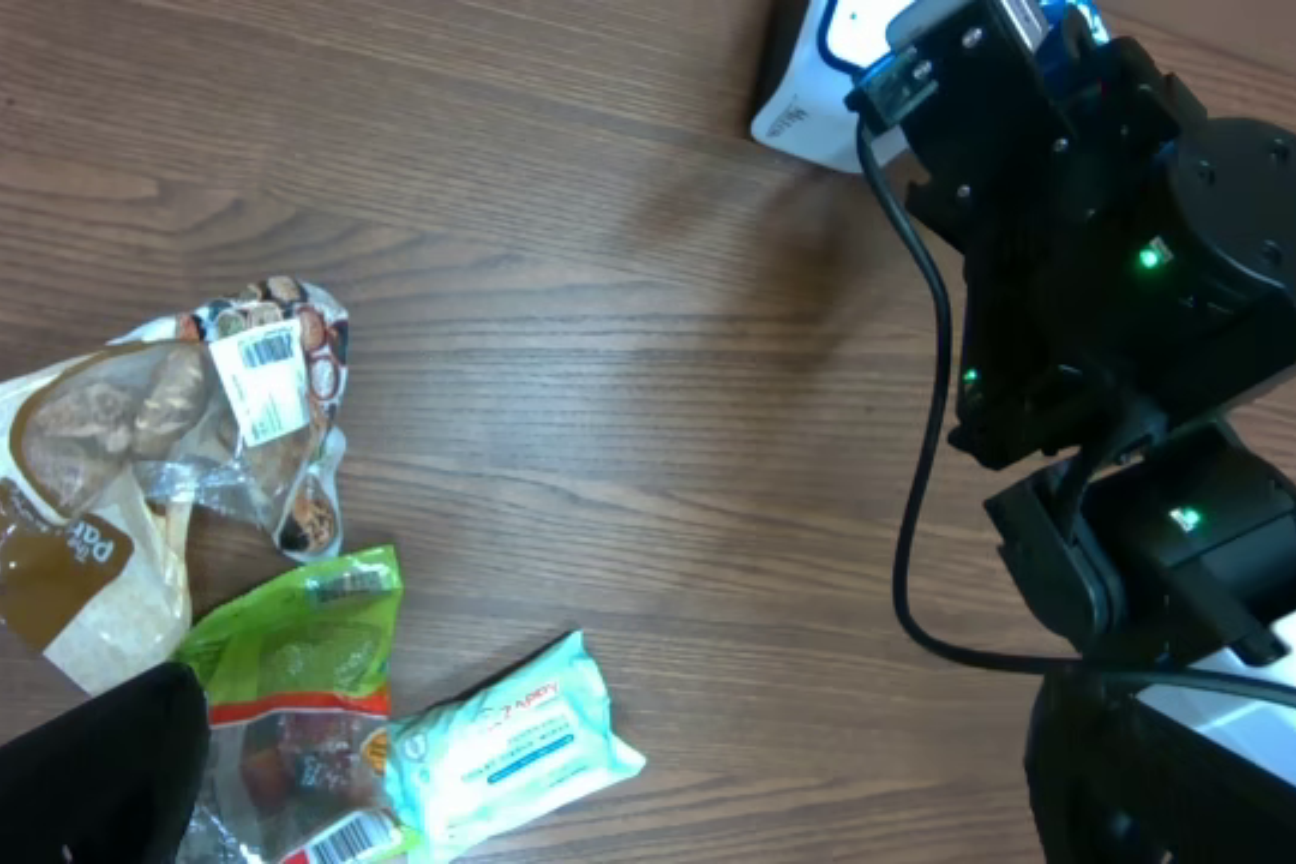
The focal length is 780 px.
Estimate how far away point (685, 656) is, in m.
0.458
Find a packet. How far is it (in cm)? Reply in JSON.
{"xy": [510, 754], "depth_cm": 40.1}
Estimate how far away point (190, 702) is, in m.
0.093
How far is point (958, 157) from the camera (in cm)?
31.8
